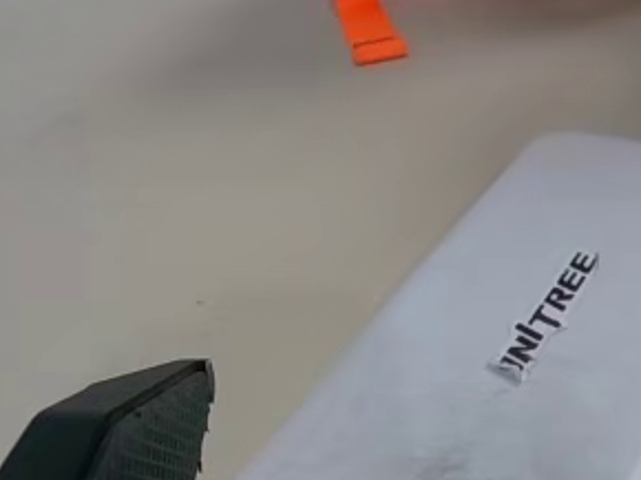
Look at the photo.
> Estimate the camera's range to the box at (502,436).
14.8 centimetres
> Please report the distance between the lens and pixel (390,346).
17.4 centimetres
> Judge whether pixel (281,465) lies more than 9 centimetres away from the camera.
Yes
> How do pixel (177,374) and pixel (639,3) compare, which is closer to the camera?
Pixel (177,374)
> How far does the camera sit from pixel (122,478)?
7.6 centimetres
